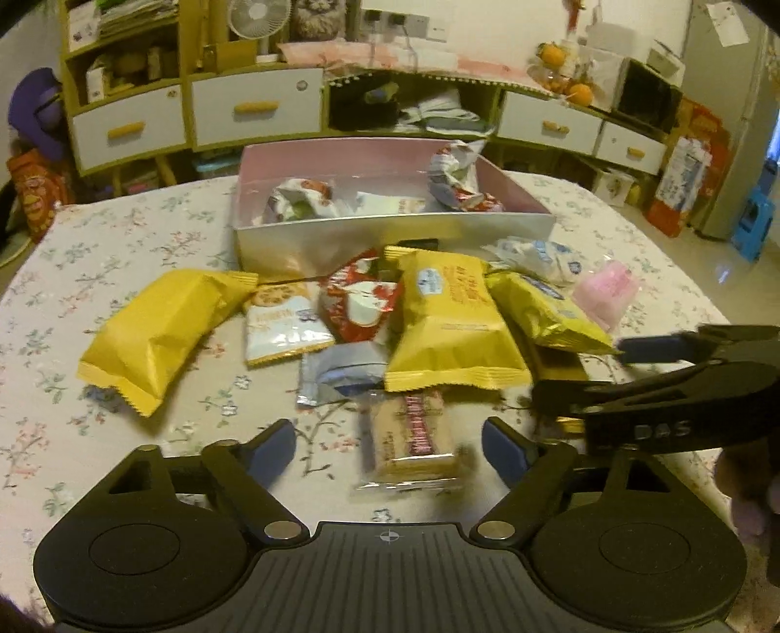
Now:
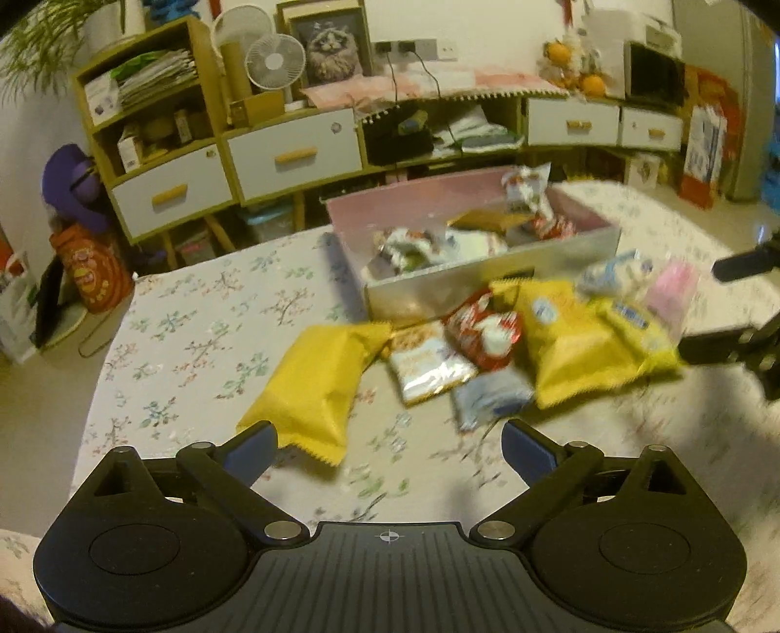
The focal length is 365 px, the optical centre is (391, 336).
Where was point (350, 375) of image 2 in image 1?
[193, 322]
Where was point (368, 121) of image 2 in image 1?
[337, 83]
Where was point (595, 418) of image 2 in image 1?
[471, 419]
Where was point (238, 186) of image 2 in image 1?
[193, 130]
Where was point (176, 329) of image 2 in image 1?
[75, 260]
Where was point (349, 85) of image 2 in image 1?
[326, 46]
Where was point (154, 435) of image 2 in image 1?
[26, 363]
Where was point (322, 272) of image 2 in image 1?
[223, 218]
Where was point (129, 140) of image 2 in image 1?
[99, 70]
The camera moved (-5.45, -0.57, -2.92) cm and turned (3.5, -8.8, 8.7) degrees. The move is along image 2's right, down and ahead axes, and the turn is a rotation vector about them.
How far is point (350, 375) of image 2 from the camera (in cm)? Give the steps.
Same point in image 1: (193, 322)
Lens distortion: too large to triangulate
Depth ≈ 22.4 cm
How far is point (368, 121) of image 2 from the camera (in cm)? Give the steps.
Same point in image 1: (337, 83)
Lens distortion: too large to triangulate
Depth ≈ 90.6 cm
